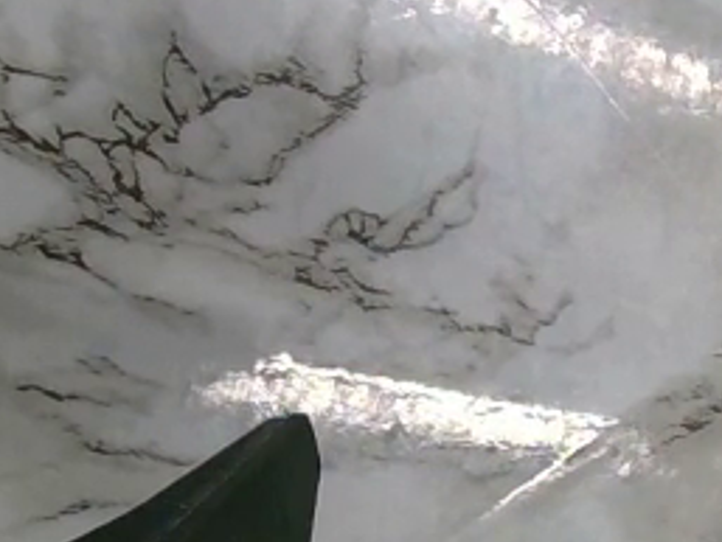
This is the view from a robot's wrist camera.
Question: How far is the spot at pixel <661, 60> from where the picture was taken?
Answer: Approximately 19.8 cm.

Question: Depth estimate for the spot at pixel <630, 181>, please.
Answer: Approximately 20.2 cm.

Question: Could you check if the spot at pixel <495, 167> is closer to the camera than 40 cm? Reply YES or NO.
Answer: YES.

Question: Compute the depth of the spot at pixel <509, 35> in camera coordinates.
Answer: Approximately 19.0 cm.

